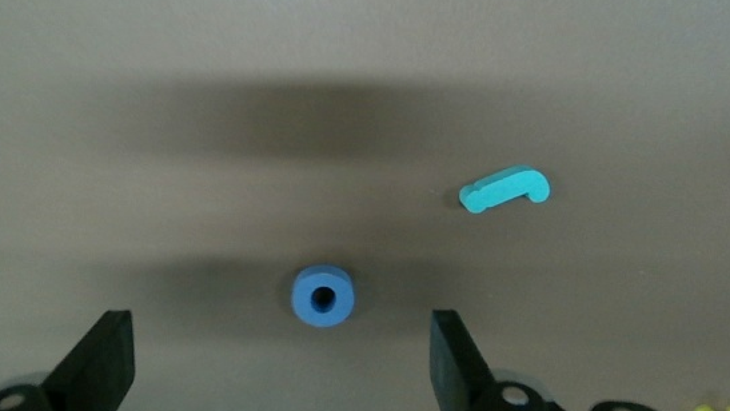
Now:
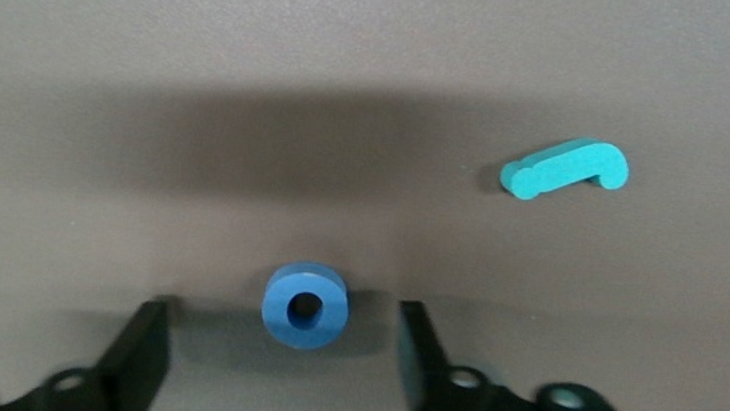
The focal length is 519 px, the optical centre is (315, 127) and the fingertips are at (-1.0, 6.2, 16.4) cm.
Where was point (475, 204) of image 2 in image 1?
[442, 217]
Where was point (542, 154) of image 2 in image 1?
[487, 179]
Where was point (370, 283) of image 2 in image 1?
[369, 277]
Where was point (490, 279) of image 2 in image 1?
[456, 269]
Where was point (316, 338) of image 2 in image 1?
[332, 318]
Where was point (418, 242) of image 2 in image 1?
[402, 244]
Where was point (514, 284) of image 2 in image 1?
[474, 272]
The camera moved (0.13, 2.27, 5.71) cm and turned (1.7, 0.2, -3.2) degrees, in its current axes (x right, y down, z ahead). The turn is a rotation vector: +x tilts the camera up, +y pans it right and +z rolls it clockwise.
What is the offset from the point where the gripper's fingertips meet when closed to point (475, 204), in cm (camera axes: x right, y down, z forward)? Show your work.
In image 1: (442, 217)
Lens distortion: small
Without the rotation = (442, 217) rotated by (-1.7, -0.2, 3.2) degrees = (435, 240)
Disparity in x = 435 − 475 = -40 px
Pixels from centre = 435 − 315 = 120 px
Depth = (focal length × move right − pixels from centre × move ahead) / disparity = (519 × 0.13 − 120 × 5.71) / (-40) = (67.47 − 685.2) / (-40) = -617.73 / (-40) = 15.4 cm
Right of the camera = (x − centre x) × depth / focal length = (475 − 315) × 15.4 / 519 = 4.7 cm
Down from the camera = (y − centre y) × depth / focal length = (204 − 127) × 15.4 / 519 = 2.3 cm
From the fingertips = (right, down, depth) − fingertips = (4.7, 2.3, 15.4) − (-1.0, 6.2, 16.4) = (5.7, -3.9, -1.0) cm
Between the fingers? no
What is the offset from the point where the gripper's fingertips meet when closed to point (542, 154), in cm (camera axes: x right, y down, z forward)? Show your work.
In image 1: (487, 179)
Lens distortion: small
Without the rotation = (487, 179) rotated by (-1.7, -0.2, 3.2) degrees = (482, 204)
Disparity in x = 482 − 542 = -60 px
Pixels from centre = 482 − 315 = 167 px
Depth = (focal length × move right − pixels from centre × move ahead) / disparity = (519 × 0.13 − 167 × 5.71) / (-60) = (67.47 − 953.57) / (-60) = -886.1 / (-60) = 14.8 cm
Right of the camera = (x − centre x) × depth / focal length = (542 − 315) × 14.8 / 519 = 6.5 cm
Down from the camera = (y − centre y) × depth / focal length = (154 − 127) × 14.8 / 519 = 0.8 cm
From the fingertips = (right, down, depth) − fingertips = (6.5, 0.8, 14.8) − (-1.0, 6.2, 16.4) = (7.5, -5.4, -1.6) cm
Between the fingers? no
